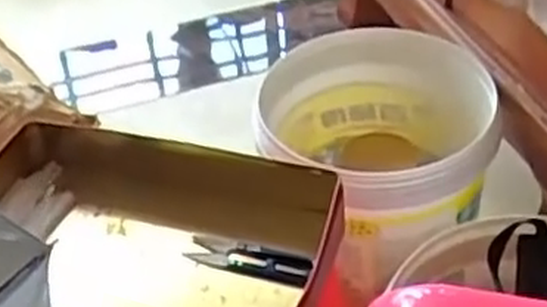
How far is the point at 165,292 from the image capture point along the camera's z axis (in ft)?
2.292

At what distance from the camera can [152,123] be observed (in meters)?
1.296

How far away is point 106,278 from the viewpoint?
699mm

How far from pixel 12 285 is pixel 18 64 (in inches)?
32.39

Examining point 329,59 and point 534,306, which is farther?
point 329,59

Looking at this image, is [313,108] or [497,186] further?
[497,186]

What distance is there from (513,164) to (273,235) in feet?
1.597

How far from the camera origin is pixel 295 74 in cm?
100.7

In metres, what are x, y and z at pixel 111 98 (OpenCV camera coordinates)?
(-0.482, -0.165, 2.657)

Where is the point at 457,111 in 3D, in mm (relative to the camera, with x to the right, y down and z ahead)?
(214, -49, 1024)

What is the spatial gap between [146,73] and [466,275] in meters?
1.843

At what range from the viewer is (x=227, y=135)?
1.283 m

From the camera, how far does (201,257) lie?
2.367ft

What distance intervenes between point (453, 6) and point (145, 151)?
1.528 ft

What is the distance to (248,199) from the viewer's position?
773mm

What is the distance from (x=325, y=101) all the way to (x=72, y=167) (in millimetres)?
351

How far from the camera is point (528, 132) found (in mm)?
901

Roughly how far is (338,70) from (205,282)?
395 mm

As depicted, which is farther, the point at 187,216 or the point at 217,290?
the point at 187,216

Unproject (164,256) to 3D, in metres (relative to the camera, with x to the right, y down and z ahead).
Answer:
(-0.088, 0.082, 0.722)

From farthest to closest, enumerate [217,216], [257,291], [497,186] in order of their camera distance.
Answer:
[497,186] → [217,216] → [257,291]

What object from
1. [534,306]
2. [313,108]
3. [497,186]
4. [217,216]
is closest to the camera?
[534,306]

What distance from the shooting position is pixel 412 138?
42.80 inches
